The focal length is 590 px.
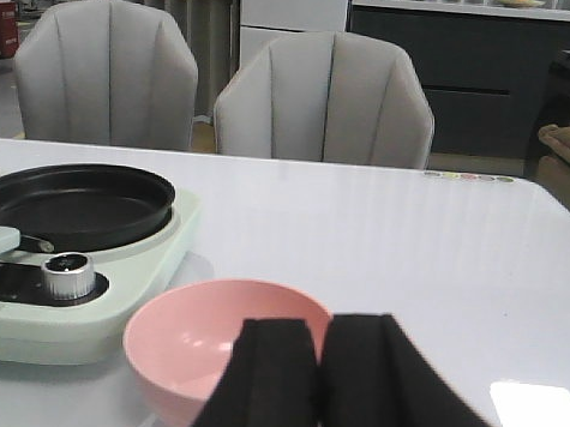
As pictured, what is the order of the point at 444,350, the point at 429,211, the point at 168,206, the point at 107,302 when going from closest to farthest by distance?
the point at 107,302 → the point at 444,350 → the point at 168,206 → the point at 429,211

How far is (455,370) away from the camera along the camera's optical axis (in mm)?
448

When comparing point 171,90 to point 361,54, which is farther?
point 171,90

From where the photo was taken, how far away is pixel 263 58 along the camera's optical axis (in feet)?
4.321

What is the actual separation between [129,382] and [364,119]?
99.7 cm

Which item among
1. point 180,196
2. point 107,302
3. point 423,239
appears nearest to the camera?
point 107,302

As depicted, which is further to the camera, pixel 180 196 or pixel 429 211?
pixel 429 211

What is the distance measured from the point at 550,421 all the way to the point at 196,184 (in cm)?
52.4

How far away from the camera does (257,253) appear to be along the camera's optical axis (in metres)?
0.610

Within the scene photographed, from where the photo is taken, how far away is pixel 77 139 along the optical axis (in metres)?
1.749

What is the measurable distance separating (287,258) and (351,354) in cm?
50.5

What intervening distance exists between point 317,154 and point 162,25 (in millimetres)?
689

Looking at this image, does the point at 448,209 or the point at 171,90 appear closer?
the point at 448,209

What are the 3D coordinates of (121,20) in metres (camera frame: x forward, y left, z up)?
(1.731, 0.473, 0.560)

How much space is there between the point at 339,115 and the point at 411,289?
82.9 cm

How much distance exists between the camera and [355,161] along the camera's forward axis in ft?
4.355

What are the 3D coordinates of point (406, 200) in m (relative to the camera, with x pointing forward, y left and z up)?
(0.785, -0.162, 0.017)

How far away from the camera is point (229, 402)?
87 millimetres

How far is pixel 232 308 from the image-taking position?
1.408 feet

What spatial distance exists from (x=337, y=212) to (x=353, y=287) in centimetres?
18.5

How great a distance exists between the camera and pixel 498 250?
65.9 centimetres

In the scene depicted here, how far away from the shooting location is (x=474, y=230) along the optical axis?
0.706 meters

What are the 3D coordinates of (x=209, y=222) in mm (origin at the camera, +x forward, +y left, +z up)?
(677, 86, -10)
